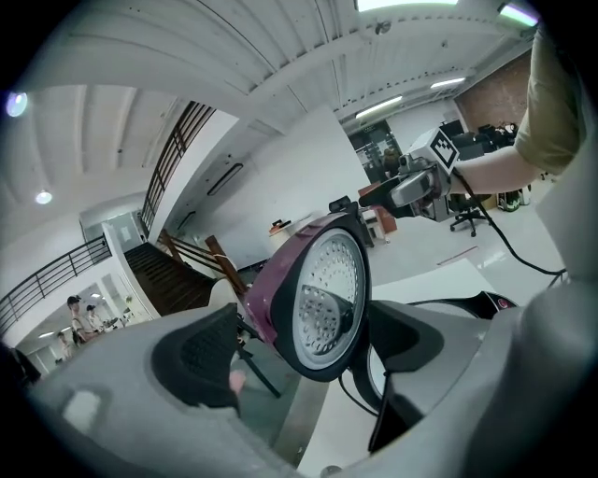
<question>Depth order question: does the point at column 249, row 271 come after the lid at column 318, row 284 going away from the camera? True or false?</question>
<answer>true</answer>
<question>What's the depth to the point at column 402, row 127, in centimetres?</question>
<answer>around 308.1 centimetres</answer>
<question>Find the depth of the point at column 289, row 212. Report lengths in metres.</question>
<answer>around 3.042 metres</answer>
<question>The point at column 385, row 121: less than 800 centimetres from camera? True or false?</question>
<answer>true</answer>
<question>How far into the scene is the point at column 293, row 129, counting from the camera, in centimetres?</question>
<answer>around 237.2 centimetres</answer>
